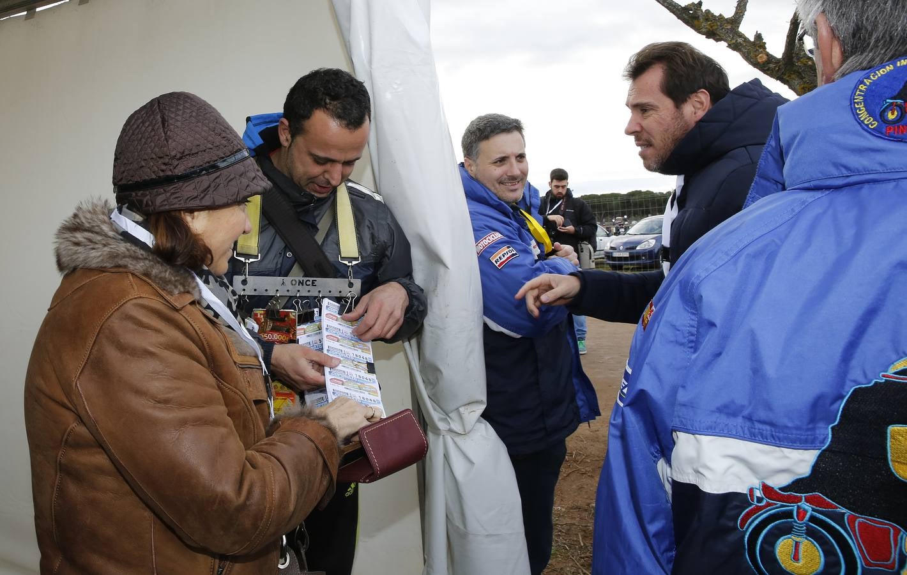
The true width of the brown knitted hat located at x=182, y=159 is 0.22 m.
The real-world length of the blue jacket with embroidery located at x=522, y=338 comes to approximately 0.78 m.
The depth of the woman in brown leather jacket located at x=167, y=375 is 1.05 m.
